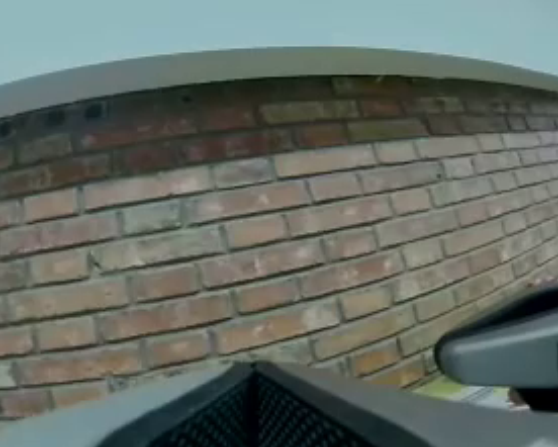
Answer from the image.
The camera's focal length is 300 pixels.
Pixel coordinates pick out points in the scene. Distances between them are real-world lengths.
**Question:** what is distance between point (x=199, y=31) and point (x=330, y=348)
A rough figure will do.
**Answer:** 60 cm.

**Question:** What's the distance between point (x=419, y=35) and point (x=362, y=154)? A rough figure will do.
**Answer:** 29 cm.

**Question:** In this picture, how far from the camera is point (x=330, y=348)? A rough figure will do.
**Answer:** 55 cm.

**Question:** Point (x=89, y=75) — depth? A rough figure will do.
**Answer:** 39 cm.

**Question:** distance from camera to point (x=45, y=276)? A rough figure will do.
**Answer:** 43 cm.

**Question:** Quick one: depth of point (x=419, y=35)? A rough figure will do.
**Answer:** 57 cm.

